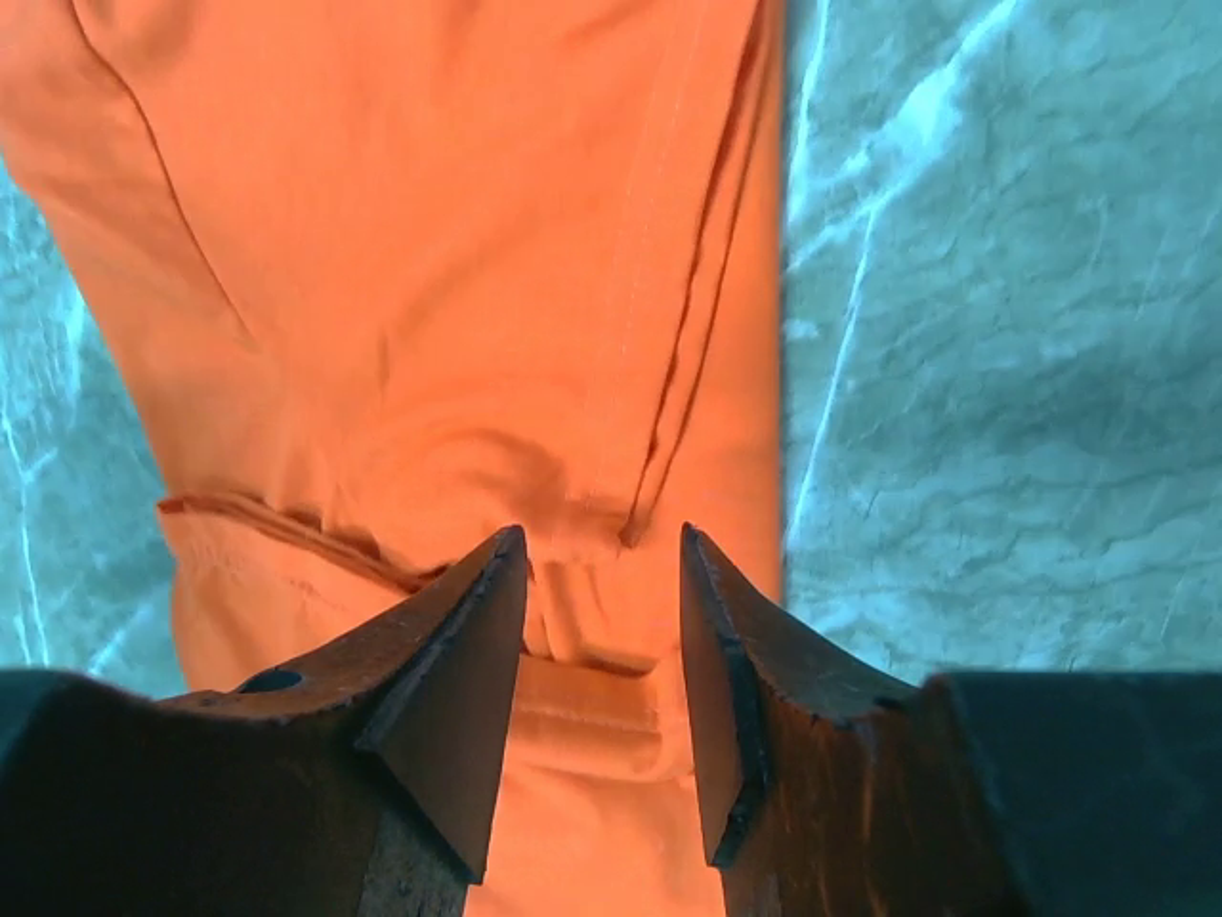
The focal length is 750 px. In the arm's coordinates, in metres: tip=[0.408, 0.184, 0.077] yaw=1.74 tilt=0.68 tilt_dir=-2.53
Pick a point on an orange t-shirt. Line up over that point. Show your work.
Orange t-shirt: at (459, 287)
Spot straight below the gripper: (681, 467)
Gap right in the image ≈ -0.060 m
Gap up in the image ≈ 0.047 m
Image right, in the arm's axes = (cos(yaw), sin(yaw)) = (cos(1.74), sin(1.74)) = (-0.168, 0.986)
Image up, in the arm's axes = (-sin(yaw), cos(yaw)) = (-0.986, -0.168)
Move = gap right × image right + gap up × image up = -0.060 × (-0.168, 0.986) + 0.047 × (-0.986, -0.168) = (-0.036, -0.067) m
Goal = tip + move = (0.408, 0.184) + (-0.036, -0.067) = (0.372, 0.117) m
Length of the move = √((-0.036)² + (-0.067)²) = 0.076 m
Lined up before the move (within 0.02 m)? 0.076 ≥ 0.02, so no
